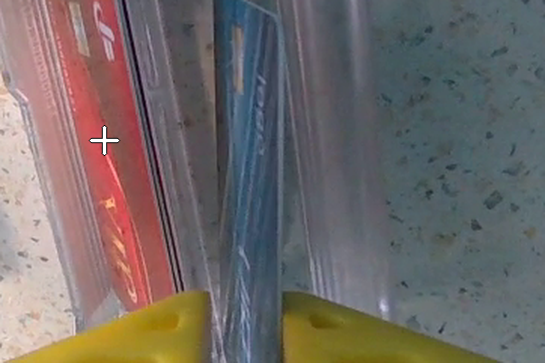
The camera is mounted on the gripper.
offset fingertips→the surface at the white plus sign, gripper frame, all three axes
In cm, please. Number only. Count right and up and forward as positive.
(-2.8, +1.1, +3.8)

